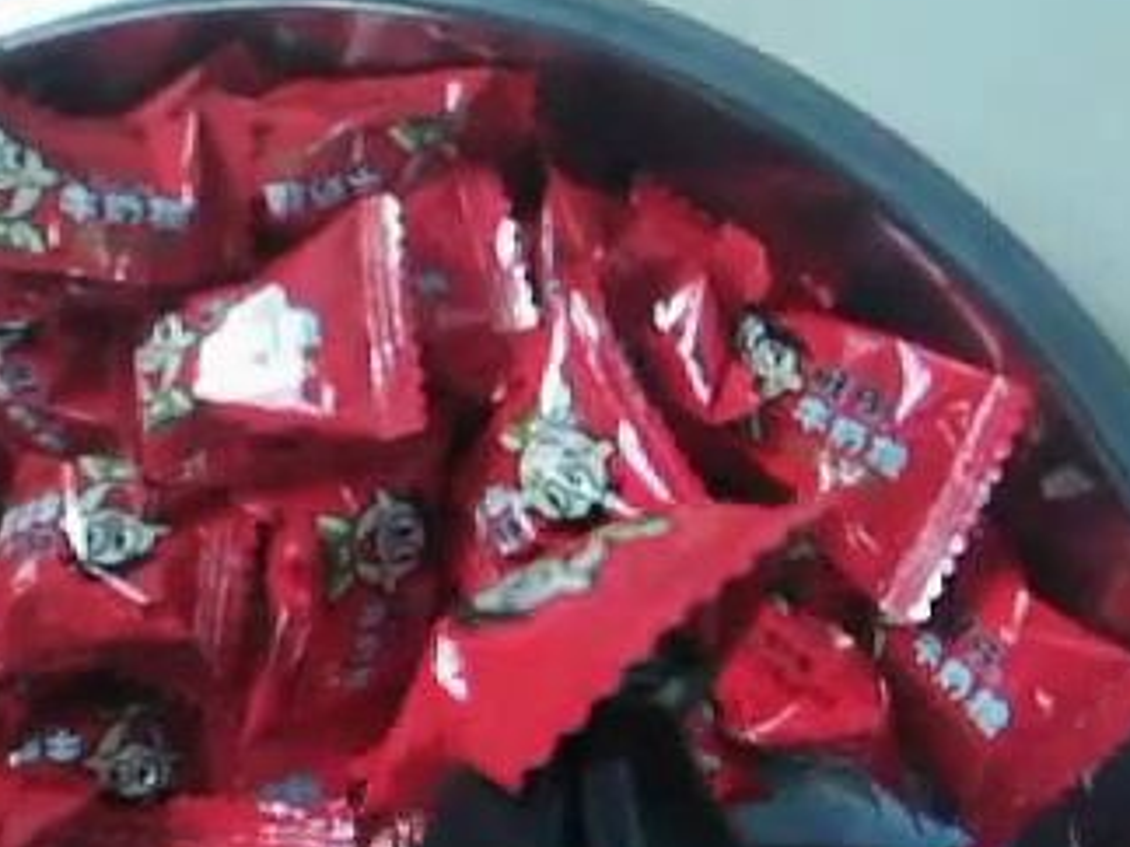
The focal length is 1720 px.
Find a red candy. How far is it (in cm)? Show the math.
Location: (1016, 694)
Edge pixels: (939, 615), (1085, 775)
Apparent span = √((1085 − 939)² + (775 − 615)²) = 217 px
True span ≈ 2.4 cm
Depth = focal length × true span / apparent span = 1720 × 2.4 / 217 = 19.0 cm
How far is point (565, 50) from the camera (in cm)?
20.3
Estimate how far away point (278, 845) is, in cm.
21.2
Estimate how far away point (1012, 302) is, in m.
0.19
